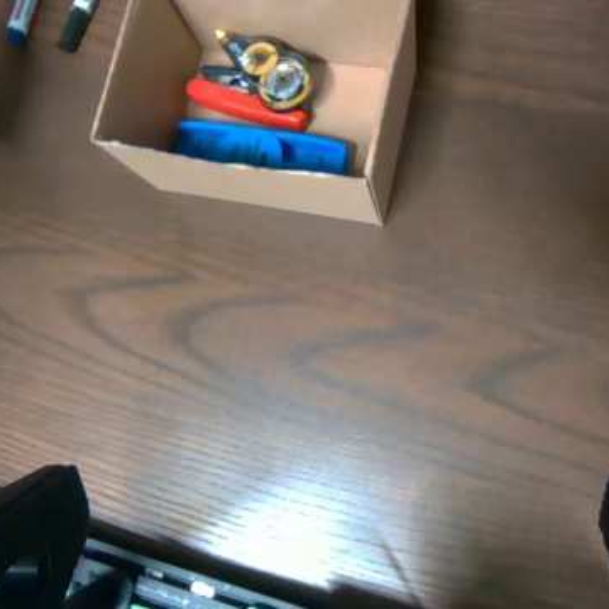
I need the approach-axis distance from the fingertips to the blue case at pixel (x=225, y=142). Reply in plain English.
362 mm along the approach axis.
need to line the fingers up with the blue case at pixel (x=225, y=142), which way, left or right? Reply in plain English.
Confirmed: left.
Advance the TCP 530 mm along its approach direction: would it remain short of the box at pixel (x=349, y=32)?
No
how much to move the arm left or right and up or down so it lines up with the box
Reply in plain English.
5 mm right and 85 mm up.
